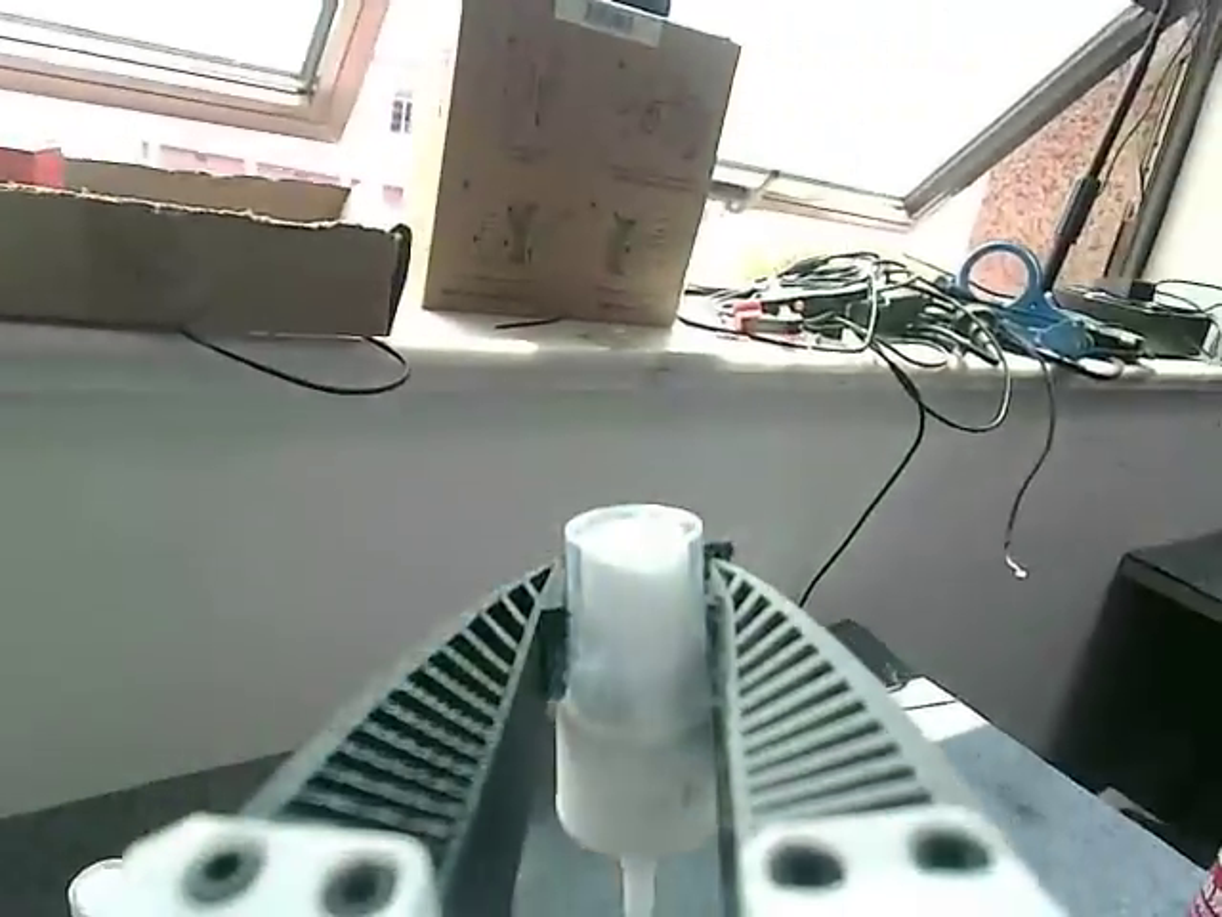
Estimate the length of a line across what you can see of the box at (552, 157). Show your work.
Physical size ≈ 17.2 cm
Opposite edges: (417, 147), (710, 169)
Apparent size = √((710 − 417)² + (169 − 147)²) = 294 px
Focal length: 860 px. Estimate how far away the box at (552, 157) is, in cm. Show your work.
Distance = focal length × physical size ÷ apparent size = 860 × 17.2 ÷ 294 = 50.3 cm
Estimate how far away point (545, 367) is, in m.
0.457
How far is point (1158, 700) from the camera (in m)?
0.994
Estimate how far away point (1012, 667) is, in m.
0.913
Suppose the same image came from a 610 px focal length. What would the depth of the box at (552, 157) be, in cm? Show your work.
Distance = focal length × physical size ÷ apparent size = 610 × 17.2 ÷ 294 = 35.7 cm
